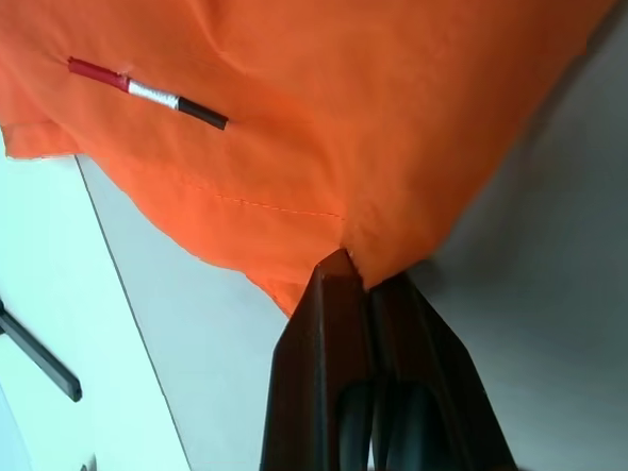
The depth of the spot at pixel (58, 86) is 14.9 cm.
The depth of the bright orange soft fabric shorts near (325, 105) is 8.8 cm.
The depth of the spot at pixel (122, 135) is 13.6 cm.
The depth of the spot at pixel (150, 190) is 13.5 cm.
The depth of the spot at pixel (53, 5) is 13.9 cm.
